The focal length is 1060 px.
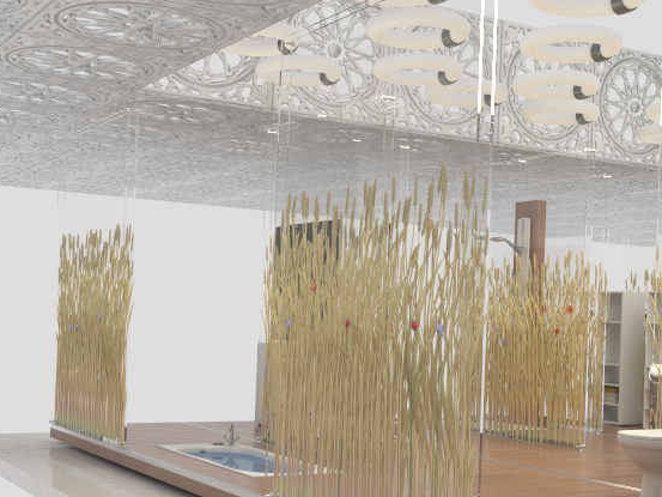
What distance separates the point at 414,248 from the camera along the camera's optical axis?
189 inches

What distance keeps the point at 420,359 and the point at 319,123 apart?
5.09 ft

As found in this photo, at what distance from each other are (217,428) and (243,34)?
4317 mm

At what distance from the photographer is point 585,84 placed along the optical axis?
8.66 m

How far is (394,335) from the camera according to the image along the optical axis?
4897 mm

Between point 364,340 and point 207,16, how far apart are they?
2.36 m

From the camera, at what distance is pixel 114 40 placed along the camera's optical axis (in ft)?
22.8

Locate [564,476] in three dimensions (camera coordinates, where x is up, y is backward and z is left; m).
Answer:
(-1.60, -7.37, -1.64)

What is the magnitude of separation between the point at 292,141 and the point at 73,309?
157 inches

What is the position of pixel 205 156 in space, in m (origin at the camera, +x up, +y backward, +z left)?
(1.01, -11.82, 1.39)

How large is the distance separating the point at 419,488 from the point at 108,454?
4209 mm

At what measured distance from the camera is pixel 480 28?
451 cm

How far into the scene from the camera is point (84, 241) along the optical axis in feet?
29.5

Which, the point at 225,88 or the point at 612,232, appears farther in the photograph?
the point at 612,232

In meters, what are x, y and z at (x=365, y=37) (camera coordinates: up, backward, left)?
(1.03, -5.29, -0.17)

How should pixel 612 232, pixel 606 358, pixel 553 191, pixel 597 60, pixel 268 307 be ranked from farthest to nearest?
pixel 612 232 → pixel 606 358 → pixel 553 191 → pixel 268 307 → pixel 597 60

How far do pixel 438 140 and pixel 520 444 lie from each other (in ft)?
17.1

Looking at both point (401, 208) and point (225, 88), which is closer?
point (401, 208)

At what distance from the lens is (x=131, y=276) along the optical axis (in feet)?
26.8

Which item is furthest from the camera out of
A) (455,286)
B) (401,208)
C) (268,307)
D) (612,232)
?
(612,232)

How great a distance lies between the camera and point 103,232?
8563 millimetres

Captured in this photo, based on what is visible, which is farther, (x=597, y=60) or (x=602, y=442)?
(x=602, y=442)

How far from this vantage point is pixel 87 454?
8.84 meters
